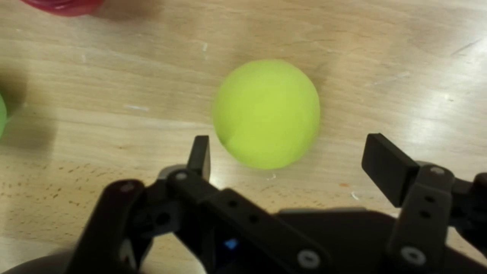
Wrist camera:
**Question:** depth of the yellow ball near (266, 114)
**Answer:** The yellow ball near (266, 114) sits about 13.5 cm away.

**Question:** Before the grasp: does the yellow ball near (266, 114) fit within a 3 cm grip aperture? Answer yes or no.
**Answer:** No.

